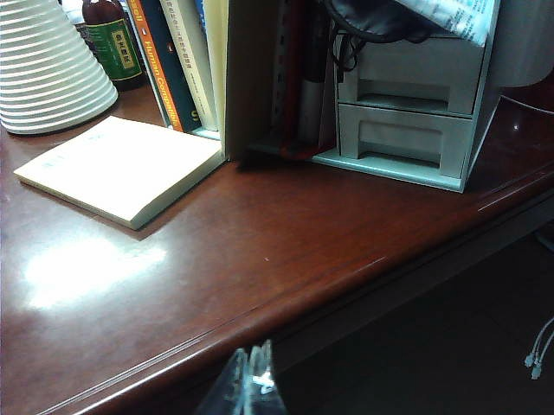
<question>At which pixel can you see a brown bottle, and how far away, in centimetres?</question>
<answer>(x=113, y=42), 61.0 cm</answer>
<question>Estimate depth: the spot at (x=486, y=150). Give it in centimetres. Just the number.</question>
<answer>39.3</answer>
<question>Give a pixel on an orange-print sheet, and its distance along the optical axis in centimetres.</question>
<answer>can't see any orange-print sheet</answer>
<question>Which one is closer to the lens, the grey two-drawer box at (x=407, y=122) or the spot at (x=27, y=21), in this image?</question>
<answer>grey two-drawer box at (x=407, y=122)</answer>
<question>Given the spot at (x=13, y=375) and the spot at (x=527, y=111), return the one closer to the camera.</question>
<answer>spot at (x=13, y=375)</answer>
